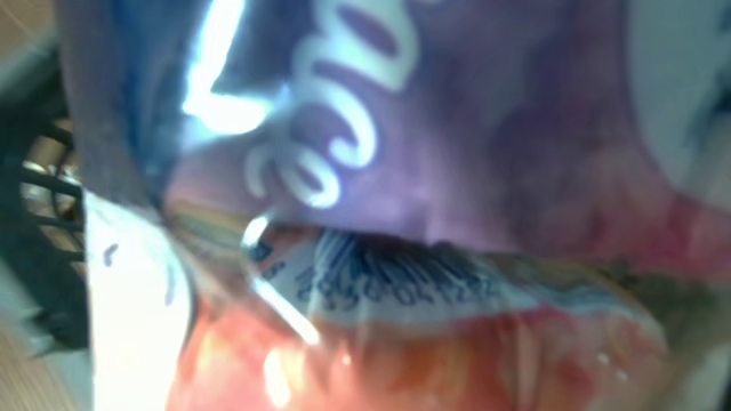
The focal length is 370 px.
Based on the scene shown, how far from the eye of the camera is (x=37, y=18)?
25.66 inches

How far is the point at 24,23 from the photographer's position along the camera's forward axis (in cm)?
65.1

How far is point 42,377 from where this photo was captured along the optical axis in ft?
1.473

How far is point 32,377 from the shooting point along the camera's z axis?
0.451m

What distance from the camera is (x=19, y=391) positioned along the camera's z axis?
44.7 centimetres
